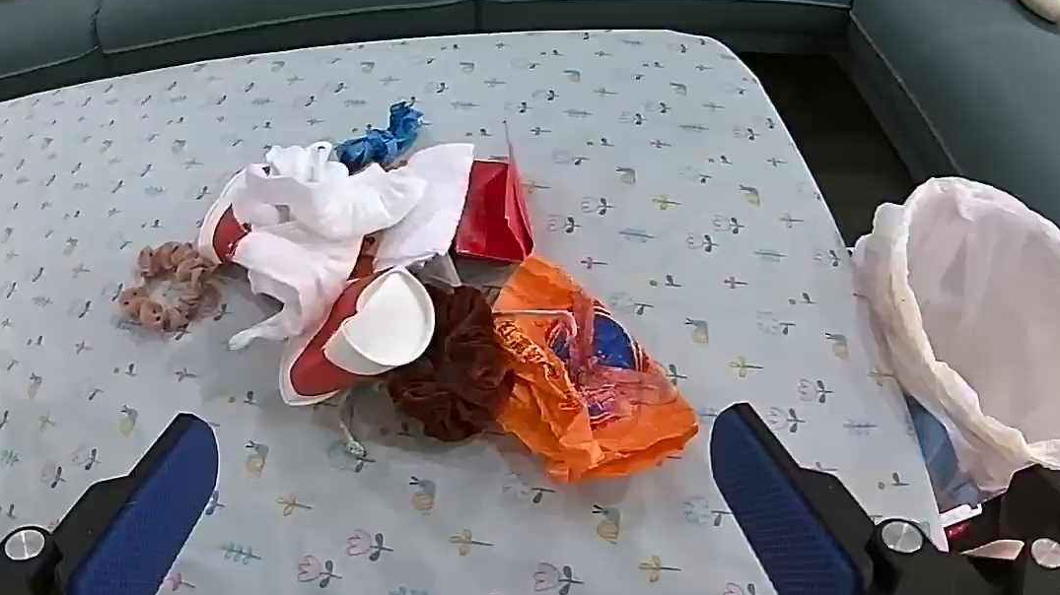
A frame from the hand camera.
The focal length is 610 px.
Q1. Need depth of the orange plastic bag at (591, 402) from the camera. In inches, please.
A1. 12.5 in

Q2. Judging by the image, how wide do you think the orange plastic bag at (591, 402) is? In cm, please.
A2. 8.5 cm

